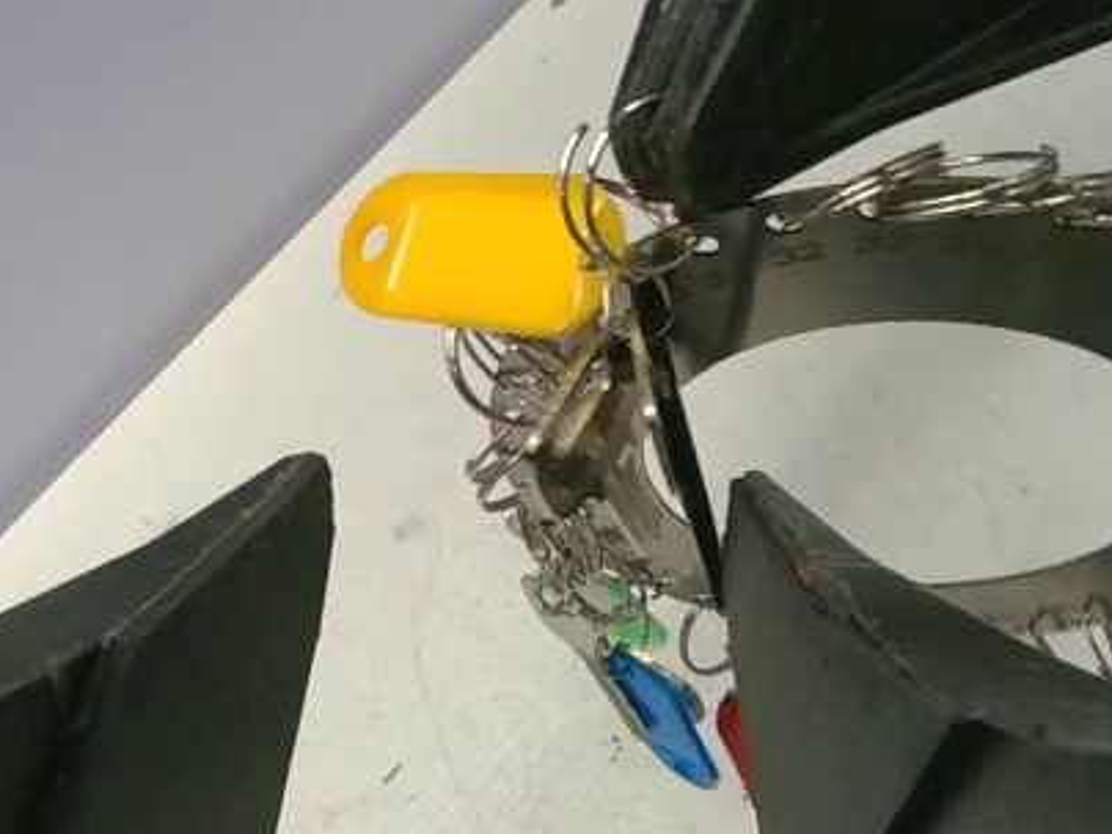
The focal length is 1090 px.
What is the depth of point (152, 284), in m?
0.710
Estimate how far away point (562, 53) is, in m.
0.770
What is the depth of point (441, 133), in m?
0.773
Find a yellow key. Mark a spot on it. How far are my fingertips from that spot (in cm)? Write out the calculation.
Where the fingertips would meet: pixel (522, 486), depth ≈ 14.9 cm
Yellow key: pixel (458, 251), depth ≈ 14.5 cm
Forward = object depth - fingertip depth = 14.5 - 14.9 = -0.4 cm
Right of the fingertips ≈ -0.8 cm
Down from the fingertips ≈ -3.2 cm
Total distance = √(forward² + right² + down²) = √((-0.4)² + (-0.8)² + (-3.2)²) = 3.3 cm
